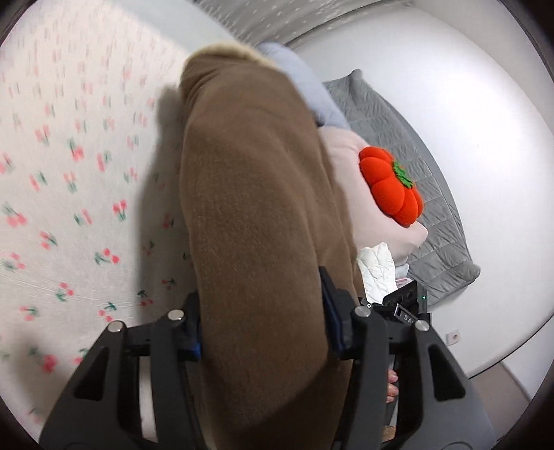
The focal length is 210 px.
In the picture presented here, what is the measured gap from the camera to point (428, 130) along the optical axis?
1063 mm

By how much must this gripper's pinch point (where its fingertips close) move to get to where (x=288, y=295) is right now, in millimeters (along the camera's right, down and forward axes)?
(7, -9, -50)

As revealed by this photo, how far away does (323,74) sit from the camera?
1.64 m

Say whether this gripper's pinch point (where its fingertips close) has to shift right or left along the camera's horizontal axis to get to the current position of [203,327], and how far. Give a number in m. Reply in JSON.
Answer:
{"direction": "left", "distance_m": 0.027}

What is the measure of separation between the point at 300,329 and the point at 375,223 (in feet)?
2.16

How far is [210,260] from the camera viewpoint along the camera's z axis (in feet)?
0.28

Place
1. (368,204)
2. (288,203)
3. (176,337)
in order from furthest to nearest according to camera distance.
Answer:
(368,204) > (288,203) > (176,337)

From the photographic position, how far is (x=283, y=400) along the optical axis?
6.6 centimetres

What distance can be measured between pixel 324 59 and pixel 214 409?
8.152 feet

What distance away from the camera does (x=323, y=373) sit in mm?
72

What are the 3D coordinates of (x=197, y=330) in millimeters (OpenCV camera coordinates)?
(-29, 41, 76)

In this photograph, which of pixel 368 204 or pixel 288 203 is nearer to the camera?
pixel 288 203

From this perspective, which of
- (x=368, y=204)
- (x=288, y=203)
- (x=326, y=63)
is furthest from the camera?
(x=326, y=63)

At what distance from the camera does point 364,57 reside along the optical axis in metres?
1.40

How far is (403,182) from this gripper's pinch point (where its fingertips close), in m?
0.83

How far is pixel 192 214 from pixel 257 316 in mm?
55

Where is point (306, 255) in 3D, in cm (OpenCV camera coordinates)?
(1.5, 1.2, 9.1)

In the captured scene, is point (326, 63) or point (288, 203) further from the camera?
point (326, 63)

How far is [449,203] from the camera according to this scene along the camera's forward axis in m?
0.91

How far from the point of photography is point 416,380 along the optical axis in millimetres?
45

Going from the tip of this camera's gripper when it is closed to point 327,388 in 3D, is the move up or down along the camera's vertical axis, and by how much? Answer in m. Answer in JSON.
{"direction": "down", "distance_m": 0.033}

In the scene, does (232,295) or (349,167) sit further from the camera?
(349,167)

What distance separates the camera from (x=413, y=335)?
0.208 ft

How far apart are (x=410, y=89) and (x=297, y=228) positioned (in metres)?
1.86

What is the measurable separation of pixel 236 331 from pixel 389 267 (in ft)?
2.02

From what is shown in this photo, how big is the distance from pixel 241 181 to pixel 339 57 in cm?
233.9

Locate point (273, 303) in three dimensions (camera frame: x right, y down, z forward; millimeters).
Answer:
(1, 29, 79)
